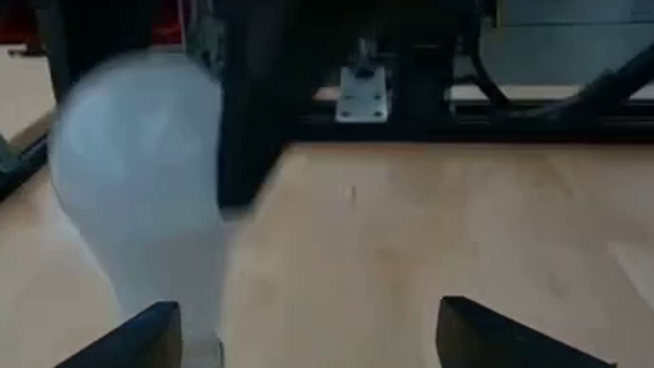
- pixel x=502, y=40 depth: 368 cm
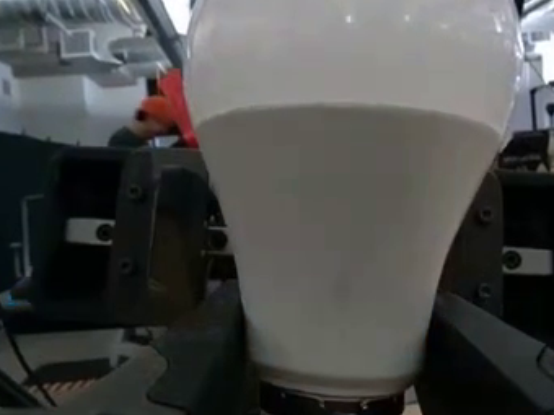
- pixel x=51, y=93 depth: 542 cm
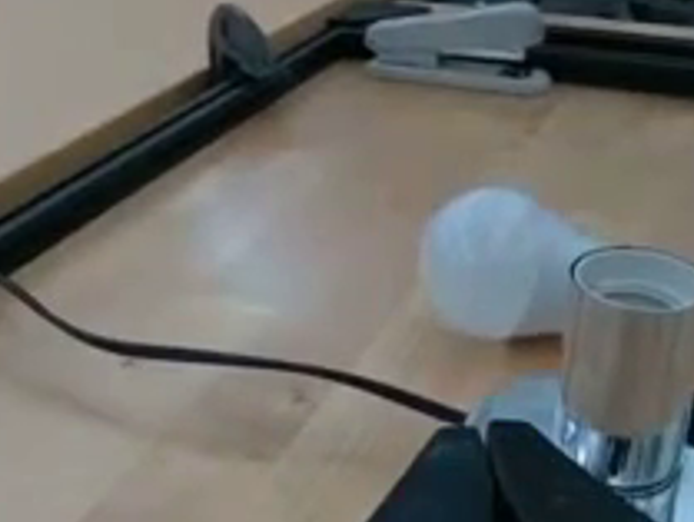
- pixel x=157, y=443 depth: 34 cm
